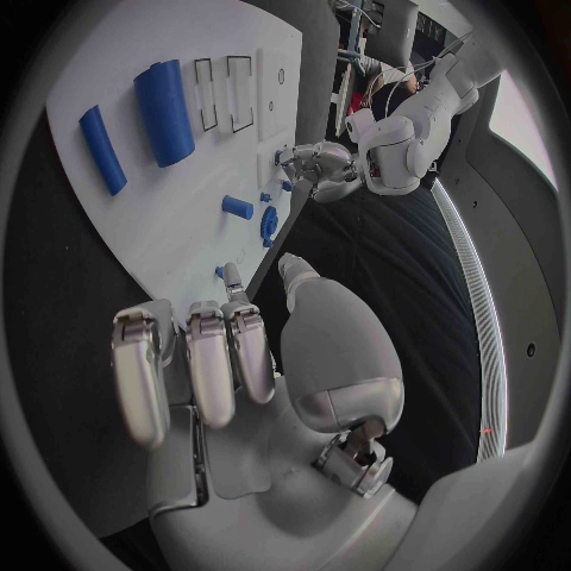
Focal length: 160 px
Operator: Tell me the distance from the viewpoint to point 168,276. (Unit: m) Tell me briefly.
Robot: Roughly 0.135 meters.
Operator: What's the camera's distance to point 405,236? (Unit: m) Tell me briefly.
Robot: 1.043 meters from the camera.
Operator: ok so point 302,142 and point 405,265, which one is further away from the camera in this shot
Tell me briefly.
Robot: I'd go with point 405,265.
